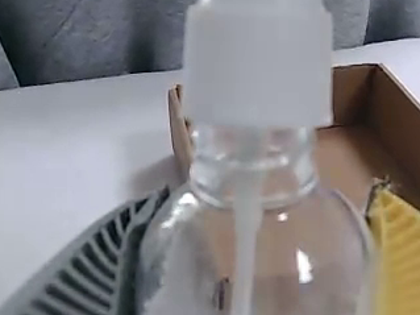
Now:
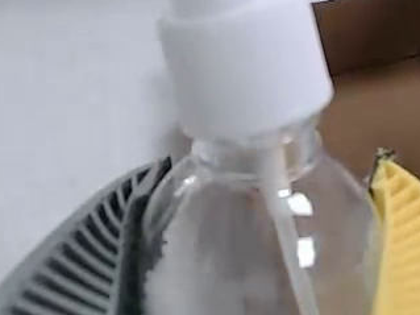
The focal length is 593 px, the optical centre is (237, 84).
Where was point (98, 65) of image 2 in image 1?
[68, 183]
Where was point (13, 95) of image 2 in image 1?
out of view
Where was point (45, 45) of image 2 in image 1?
[20, 168]
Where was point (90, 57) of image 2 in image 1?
[60, 177]
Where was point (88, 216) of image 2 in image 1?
on the gripper
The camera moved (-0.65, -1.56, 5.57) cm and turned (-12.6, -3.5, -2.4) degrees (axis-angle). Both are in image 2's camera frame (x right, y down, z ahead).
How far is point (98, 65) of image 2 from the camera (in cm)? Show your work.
Match in image 1: (68, 183)
Lens distortion: small
Corrected for the turn = (68, 183) rotated by (12.6, 3.5, 2.4) degrees = (107, 45)
Shift in y = 45 - 65 = -20 px
Pixels from centre = 45 - 84 = -39 px
Depth = (focal length × move down - pixels from centre × move ahead) / shift = (593 × (-1.56) - (-39) × 5.57) / (-20) = (-925.08 - (-217.23)) / (-20) = -707.85 / (-20) = 35.4 cm
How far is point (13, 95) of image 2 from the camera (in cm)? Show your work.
Match in image 1: out of view, so can't triangulate
Depth by eye ≈ 33.5 cm
